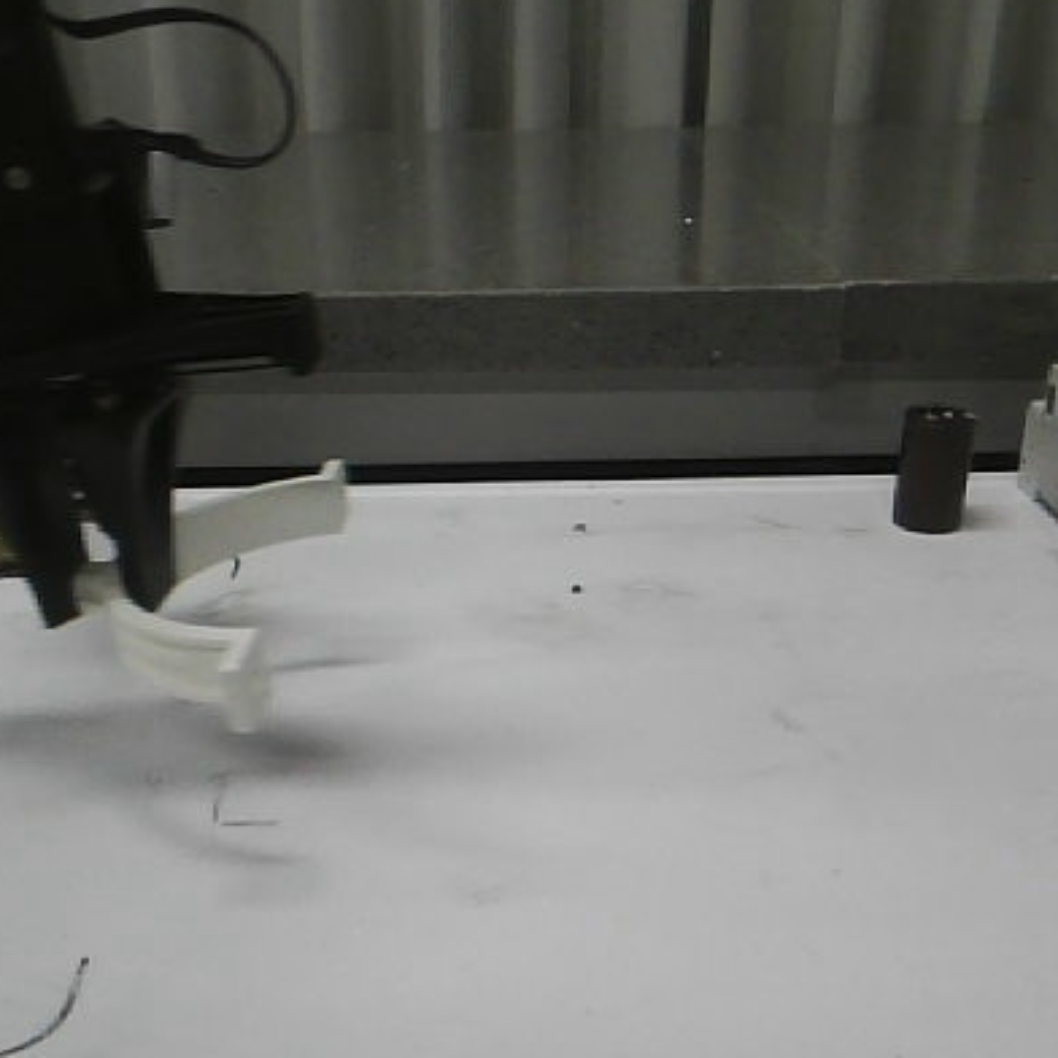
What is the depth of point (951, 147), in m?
1.24
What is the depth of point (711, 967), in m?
0.34
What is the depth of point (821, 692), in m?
0.47
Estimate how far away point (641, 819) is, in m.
0.40
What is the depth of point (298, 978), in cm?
34.0
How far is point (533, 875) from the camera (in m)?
0.38
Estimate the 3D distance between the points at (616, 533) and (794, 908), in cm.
26.7
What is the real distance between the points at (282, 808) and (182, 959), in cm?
7.0
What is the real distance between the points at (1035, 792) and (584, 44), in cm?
101.8
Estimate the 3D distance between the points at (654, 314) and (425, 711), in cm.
25.0
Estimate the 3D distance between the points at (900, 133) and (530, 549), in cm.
90.1
